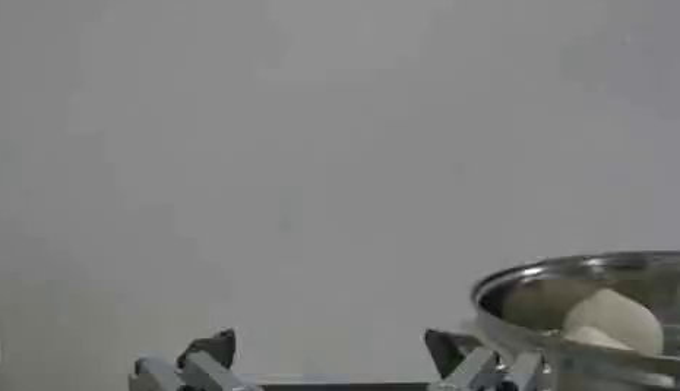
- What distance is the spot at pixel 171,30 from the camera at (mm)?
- Its depth is about 687 millimetres.
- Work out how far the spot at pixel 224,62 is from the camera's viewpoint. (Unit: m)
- About 0.689 metres from the camera.
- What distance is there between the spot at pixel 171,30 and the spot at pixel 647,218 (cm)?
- Looks like 71.9 centimetres.
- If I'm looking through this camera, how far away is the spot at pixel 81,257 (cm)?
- That's 69.9 centimetres.
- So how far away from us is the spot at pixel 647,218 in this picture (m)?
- 0.701 metres or so.
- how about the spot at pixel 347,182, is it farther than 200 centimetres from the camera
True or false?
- false
